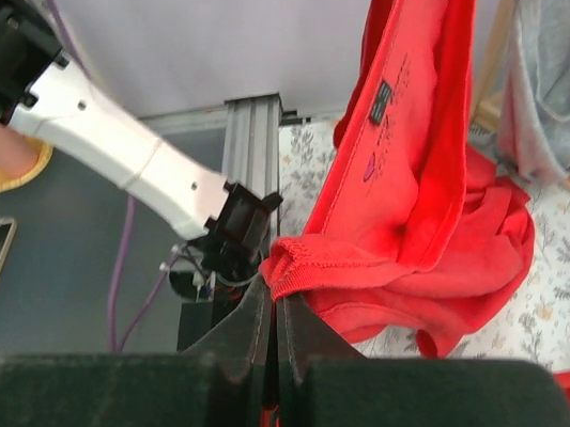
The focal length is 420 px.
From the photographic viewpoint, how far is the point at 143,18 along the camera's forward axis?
0.601 metres

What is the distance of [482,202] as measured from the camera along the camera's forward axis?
0.499m

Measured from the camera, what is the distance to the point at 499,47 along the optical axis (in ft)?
1.710

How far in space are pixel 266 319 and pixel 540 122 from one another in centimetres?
39.5

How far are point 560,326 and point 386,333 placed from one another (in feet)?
0.622

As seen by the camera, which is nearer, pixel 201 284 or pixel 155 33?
pixel 201 284

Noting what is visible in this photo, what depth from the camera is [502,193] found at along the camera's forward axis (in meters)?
0.504

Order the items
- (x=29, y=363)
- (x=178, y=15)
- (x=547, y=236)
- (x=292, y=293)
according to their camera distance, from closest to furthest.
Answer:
1. (x=29, y=363)
2. (x=292, y=293)
3. (x=547, y=236)
4. (x=178, y=15)

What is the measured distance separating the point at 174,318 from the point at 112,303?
90 mm

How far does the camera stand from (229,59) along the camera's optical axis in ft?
2.167

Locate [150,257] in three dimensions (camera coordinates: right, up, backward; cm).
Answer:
(-19.0, -6.3, -58.8)

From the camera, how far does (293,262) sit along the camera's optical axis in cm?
12.6

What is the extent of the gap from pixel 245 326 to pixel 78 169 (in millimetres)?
710

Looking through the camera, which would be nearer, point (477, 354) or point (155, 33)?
point (477, 354)

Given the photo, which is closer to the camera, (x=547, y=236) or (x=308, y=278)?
(x=308, y=278)

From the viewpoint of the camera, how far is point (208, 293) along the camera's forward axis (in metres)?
0.544

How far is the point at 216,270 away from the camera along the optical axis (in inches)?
18.22

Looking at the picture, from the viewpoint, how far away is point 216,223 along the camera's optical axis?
0.418 m

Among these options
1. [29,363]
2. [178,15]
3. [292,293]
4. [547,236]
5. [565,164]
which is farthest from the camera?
[178,15]

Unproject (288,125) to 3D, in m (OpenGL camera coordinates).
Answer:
(0.005, 0.143, -0.690)

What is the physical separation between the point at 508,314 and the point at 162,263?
1.449ft

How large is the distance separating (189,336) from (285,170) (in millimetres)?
278

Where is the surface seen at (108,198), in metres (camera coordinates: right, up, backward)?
(-0.279, 0.024, -0.661)
